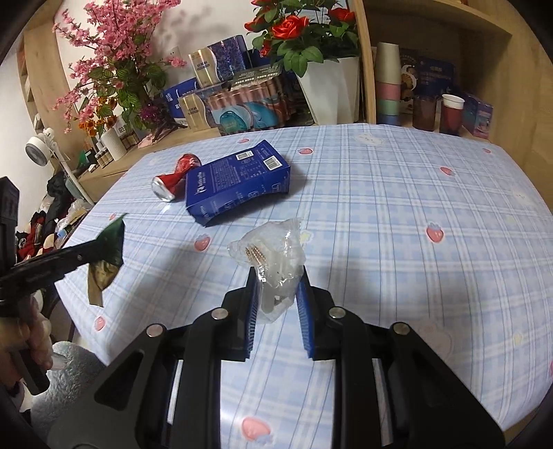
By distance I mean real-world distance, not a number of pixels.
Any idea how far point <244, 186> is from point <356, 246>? about 15.7 centimeters
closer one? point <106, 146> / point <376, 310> point <376, 310>
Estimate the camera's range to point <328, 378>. about 13.4 centimeters
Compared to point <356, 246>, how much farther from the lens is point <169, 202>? about 14.9 centimeters
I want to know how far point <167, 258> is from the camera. about 26.7 centimeters
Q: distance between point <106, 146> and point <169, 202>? about 105.3 centimeters
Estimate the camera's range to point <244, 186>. about 27.3 centimeters
